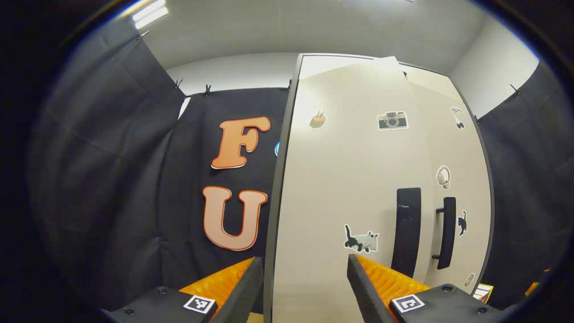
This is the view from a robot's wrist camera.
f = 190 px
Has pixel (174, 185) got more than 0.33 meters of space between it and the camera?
yes

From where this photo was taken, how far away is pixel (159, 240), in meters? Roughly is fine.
~0.65 meters

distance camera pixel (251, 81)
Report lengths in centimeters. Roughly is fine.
~127 centimeters

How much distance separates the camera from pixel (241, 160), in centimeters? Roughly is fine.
~89 centimeters

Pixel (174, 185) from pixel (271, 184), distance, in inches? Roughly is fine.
~20 inches

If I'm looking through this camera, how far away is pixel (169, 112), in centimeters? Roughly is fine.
~91 centimeters

